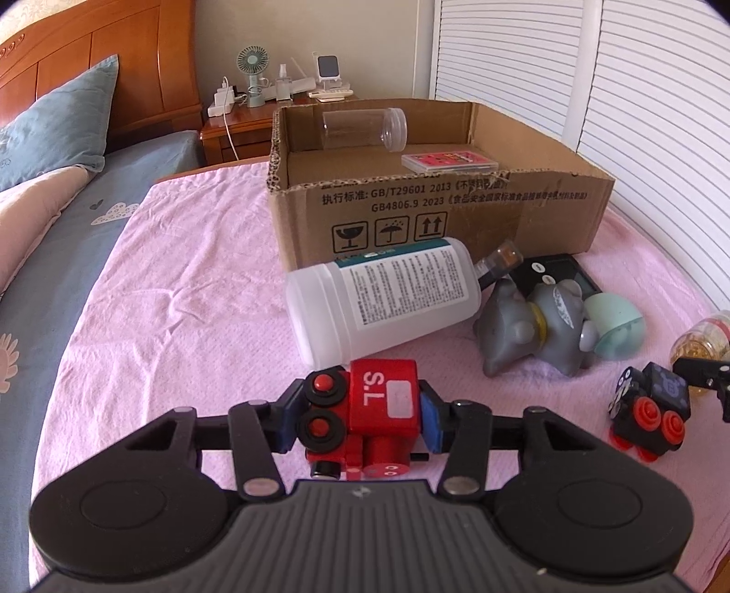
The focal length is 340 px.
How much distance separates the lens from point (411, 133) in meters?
0.384

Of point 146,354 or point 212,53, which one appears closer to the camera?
point 146,354

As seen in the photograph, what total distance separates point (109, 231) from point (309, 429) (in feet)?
1.826

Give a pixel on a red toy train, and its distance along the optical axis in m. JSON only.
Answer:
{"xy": [365, 411], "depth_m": 0.116}

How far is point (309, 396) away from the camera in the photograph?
122 mm

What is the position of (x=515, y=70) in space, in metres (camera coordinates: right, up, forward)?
(0.397, 0.604, 0.654)

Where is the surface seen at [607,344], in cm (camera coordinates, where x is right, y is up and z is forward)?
(15.1, -2.4, 16.8)

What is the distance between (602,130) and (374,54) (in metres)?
0.917

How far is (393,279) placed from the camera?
5.43 inches

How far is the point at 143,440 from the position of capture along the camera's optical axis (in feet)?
0.238

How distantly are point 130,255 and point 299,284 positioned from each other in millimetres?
228

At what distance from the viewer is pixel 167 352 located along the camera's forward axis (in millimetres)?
184

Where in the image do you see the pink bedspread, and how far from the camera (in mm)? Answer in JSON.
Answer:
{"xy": [183, 283], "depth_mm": 225}

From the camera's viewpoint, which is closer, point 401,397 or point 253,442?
point 253,442

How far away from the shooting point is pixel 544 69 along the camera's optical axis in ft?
1.827

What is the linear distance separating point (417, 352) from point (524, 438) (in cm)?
10.5

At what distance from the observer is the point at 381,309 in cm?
13.5

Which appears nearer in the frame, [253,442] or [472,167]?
[253,442]

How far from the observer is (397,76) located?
1.091 m
